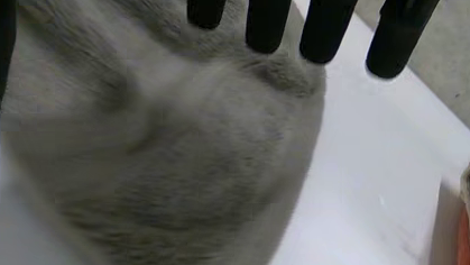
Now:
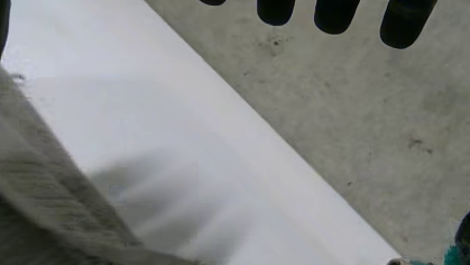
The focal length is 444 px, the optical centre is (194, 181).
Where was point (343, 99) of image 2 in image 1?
[460, 12]
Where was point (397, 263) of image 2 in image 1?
out of view
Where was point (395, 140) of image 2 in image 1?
out of view
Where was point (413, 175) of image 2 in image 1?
out of view
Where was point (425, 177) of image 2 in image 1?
out of view
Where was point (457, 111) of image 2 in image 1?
out of view
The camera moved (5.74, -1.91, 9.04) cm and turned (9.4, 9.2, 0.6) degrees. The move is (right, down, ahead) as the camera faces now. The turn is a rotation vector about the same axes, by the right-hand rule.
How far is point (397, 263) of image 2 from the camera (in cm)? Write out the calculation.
Match in image 1: out of view, so can't triangulate
Depth by eye ≈ 25.4 cm
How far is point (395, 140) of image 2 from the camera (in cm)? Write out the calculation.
Match in image 1: out of view, so can't triangulate
Depth by eye ≈ 51.8 cm
